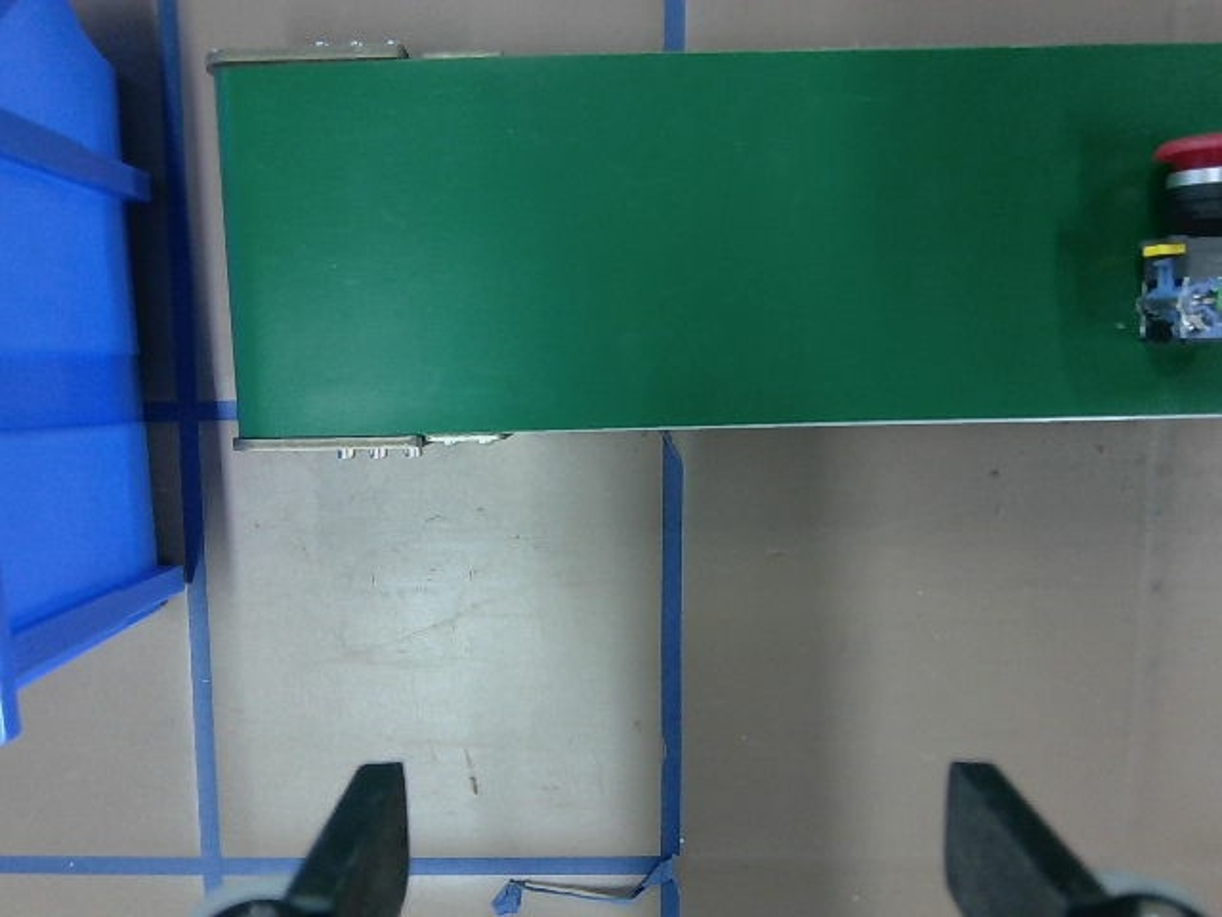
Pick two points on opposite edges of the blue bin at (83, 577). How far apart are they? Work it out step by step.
Real span ≈ 26.3 cm
Edge pixels: (90, 44), (90, 646)
Span in the image = 646 − 44 = 602 px
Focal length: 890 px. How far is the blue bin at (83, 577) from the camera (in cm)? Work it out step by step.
Depth = focal length × real span / span in the image = 890 × 26.3 / 602 = 38.9 cm
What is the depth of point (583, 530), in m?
0.45
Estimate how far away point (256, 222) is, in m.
0.36
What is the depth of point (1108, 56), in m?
0.36
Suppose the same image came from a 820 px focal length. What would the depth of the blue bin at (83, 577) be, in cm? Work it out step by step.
Depth = focal length × real span / span in the image = 820 × 26.3 / 602 = 35.8 cm
